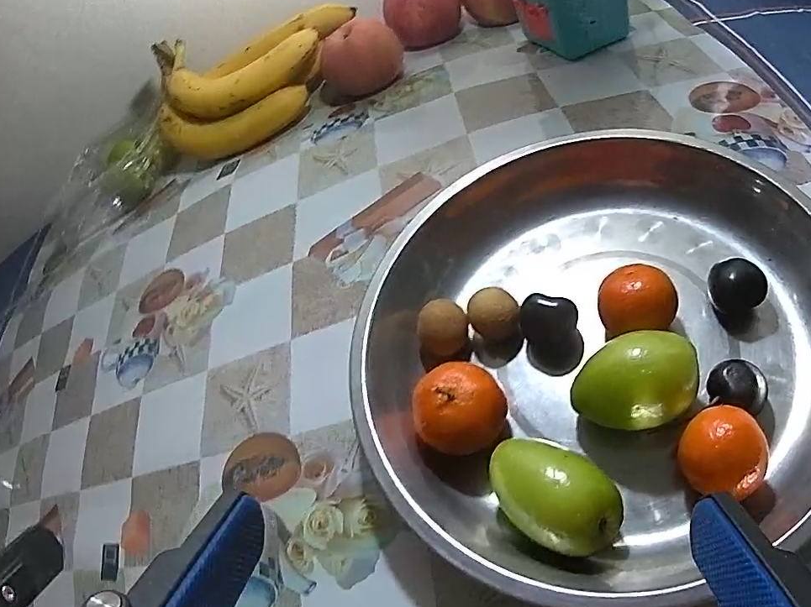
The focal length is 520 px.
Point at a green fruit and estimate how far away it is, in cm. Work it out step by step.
Pixel: (557, 497)
Opposite edges: (535, 542), (571, 451)
Apparent span = √((571 - 535)² + (542 - 451)²) = 98 px
Physical span ≈ 3.6 cm
Distance = focal length × physical span / apparent span = 520 × 3.6 / 98 = 19.1 cm
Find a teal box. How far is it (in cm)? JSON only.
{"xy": [576, 12], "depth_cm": 31.8}
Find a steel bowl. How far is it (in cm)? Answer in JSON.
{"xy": [557, 212], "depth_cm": 27.5}
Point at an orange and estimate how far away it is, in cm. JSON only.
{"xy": [720, 452], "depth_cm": 16.6}
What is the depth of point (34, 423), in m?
0.340
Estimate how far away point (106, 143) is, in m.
0.488
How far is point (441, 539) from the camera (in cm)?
18.0
